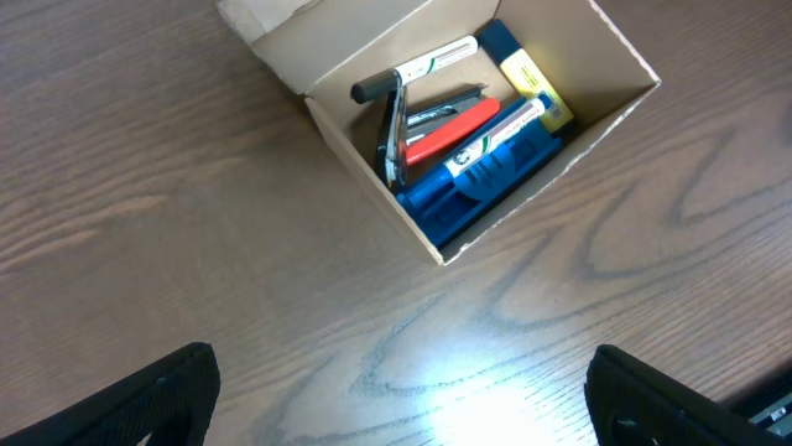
To line the gripper up with the yellow highlighter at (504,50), it needs to move 9.1 centimetres to the right.
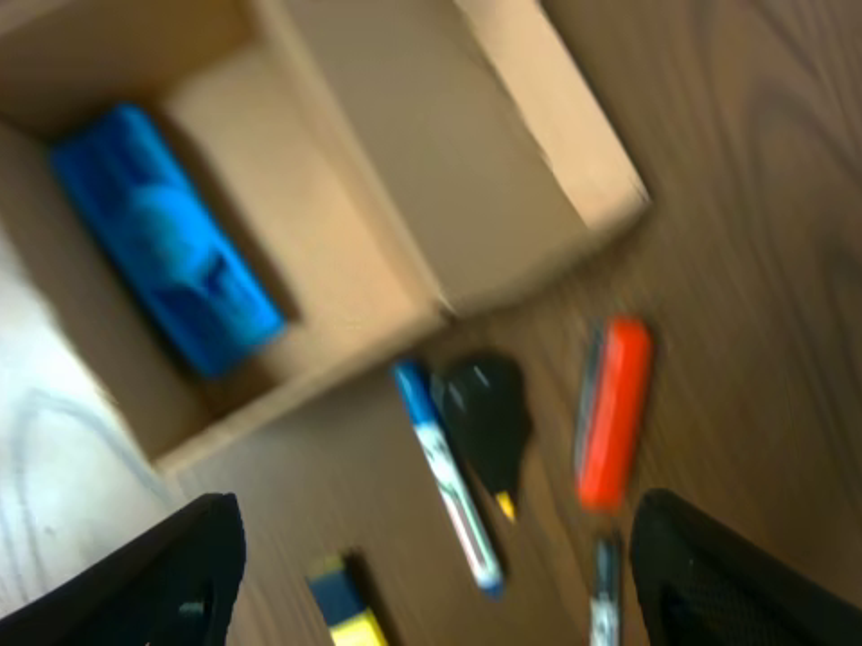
To line the gripper up with the blue whiteboard duster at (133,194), it needs to move 15.9 centimetres to the left.
